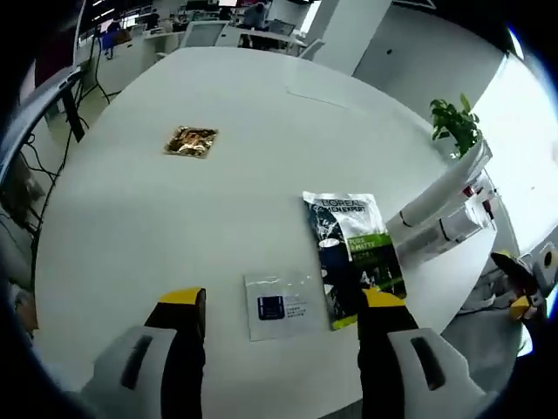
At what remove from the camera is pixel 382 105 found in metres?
0.647

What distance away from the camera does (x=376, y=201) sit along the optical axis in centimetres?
25.9

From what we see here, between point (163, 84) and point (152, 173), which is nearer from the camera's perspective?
point (152, 173)

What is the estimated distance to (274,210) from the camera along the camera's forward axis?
200 millimetres

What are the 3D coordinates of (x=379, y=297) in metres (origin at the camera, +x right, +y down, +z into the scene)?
(0.056, 0.050, 0.086)

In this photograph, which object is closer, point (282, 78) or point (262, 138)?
point (262, 138)

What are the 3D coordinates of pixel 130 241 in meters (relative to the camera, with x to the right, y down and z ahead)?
(-0.152, 0.032, 0.135)

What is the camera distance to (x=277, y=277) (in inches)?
6.41

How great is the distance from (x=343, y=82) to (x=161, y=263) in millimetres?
877

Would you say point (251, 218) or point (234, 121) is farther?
point (234, 121)

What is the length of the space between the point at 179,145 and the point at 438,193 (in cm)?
33.2

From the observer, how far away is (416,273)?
0.209 meters

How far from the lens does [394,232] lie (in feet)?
0.732

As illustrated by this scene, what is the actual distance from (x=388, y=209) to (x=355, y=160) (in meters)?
0.103

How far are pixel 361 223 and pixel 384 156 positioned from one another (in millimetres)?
229

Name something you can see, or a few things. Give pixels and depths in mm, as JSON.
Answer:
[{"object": "white table", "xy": [244, 131], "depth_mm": 259}, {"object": "flat sachets", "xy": [353, 253], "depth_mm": 192}]

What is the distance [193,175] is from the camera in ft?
0.639

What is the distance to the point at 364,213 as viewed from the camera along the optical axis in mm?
228
